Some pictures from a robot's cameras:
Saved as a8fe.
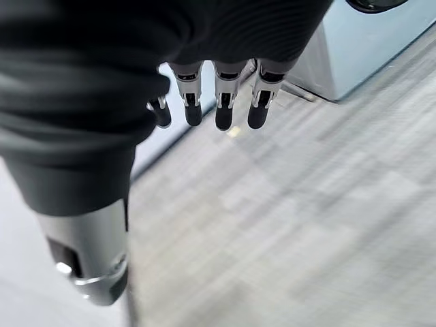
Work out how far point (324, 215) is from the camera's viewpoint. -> The camera is 61.9 centimeters from point (324, 215).
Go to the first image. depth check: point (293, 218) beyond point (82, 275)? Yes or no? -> yes
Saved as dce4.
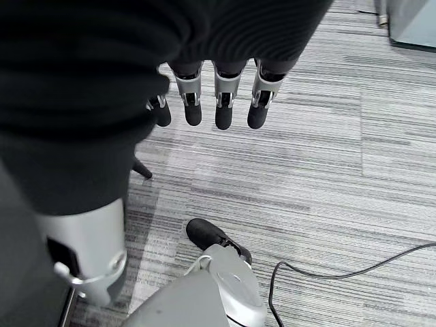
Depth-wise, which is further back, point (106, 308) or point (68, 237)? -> Point (106, 308) is further.
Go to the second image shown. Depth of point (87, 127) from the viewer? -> About 5.1 centimeters from the camera.
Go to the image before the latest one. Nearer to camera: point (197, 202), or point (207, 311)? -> That's point (207, 311).
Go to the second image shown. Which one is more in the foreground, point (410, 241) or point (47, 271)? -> It's point (47, 271).
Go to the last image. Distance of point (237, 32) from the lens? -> It's roughly 7.1 centimeters from the lens.
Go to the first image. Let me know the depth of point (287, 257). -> Point (287, 257) sits about 62.3 centimeters away.
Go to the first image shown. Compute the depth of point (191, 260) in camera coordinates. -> About 82.4 centimeters.
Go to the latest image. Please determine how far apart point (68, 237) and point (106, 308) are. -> That's roughly 57.6 centimeters.
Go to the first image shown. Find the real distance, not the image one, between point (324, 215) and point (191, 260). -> Somewhere around 49.1 centimeters.
